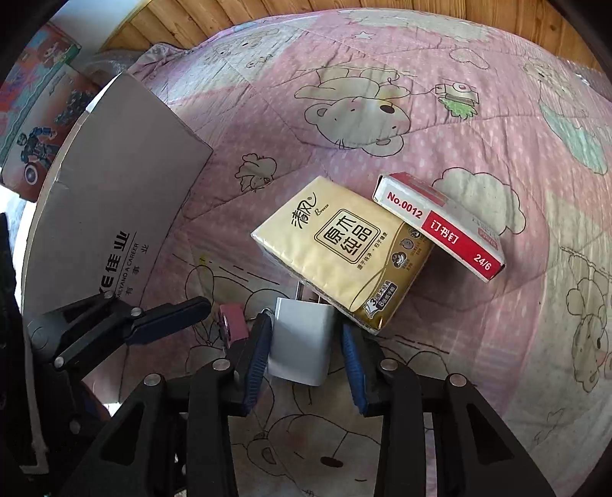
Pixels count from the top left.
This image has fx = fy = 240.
Prompt: Guess how far the cardboard box located at x=111, y=199 is from the lens. No need to be exact.
Response: 12cm.

Prompt: The yellow tissue pack located at x=340, y=252 is how far from the camera? No need to be exact.
Response: 10cm.

Prompt: Check which of the spot at x=310, y=163 and the white charger plug located at x=300, y=340 is farther from the camera.
Response: The spot at x=310, y=163.

Prompt: Please compare the spot at x=195, y=350 and the spot at x=245, y=145 and say which is nearer to the camera.
Response: The spot at x=195, y=350.

Prompt: distance camera the spot at x=211, y=184
No need to be exact.
Response: 18cm.

Prompt: Camera-to-spot at x=457, y=142 range? No need to be exact.
Response: 12cm.

Prompt: Measure the straight-line distance from the cardboard box located at x=111, y=199 to the yellow tissue pack located at x=340, y=252. No need to be exact.
Response: 16cm.

